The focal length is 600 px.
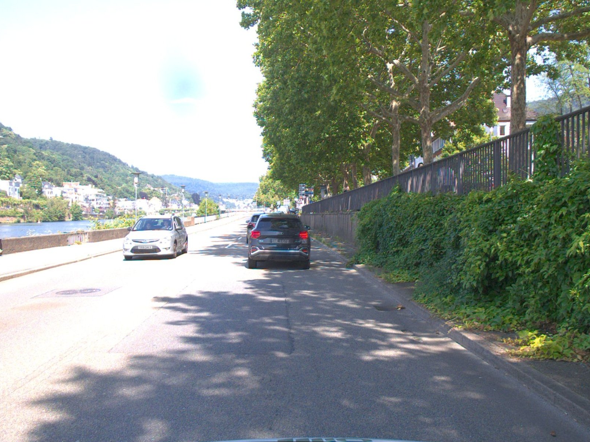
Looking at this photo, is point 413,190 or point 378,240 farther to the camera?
point 378,240

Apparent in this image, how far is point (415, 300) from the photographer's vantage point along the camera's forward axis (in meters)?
10.0

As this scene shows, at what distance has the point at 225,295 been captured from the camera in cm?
1135

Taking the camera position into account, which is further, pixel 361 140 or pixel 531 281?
pixel 361 140

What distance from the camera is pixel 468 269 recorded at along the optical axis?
8.51 metres

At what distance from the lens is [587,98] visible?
2662 inches

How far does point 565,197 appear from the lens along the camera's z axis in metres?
6.72

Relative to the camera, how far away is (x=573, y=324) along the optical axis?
6500 mm

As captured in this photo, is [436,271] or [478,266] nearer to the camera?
[478,266]

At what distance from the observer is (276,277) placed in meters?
14.8

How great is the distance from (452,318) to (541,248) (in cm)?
185

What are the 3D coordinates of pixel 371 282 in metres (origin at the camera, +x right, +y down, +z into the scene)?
(1.79, 1.37, 13.89)

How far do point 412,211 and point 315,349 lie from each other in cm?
699

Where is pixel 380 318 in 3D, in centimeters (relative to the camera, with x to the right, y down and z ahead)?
(133, 144, 925)

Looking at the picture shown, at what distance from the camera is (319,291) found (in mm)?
12297

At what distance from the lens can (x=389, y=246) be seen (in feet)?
53.8

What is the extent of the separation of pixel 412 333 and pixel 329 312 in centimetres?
180

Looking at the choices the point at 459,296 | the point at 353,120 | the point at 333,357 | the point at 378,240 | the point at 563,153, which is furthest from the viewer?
the point at 353,120

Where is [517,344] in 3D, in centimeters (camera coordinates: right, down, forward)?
(243, 129, 649)

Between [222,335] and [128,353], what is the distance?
1.37 meters

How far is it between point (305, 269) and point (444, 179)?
5144 millimetres

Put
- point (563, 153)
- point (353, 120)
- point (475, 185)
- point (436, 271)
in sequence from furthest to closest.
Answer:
1. point (353, 120)
2. point (475, 185)
3. point (436, 271)
4. point (563, 153)

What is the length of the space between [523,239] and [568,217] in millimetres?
845
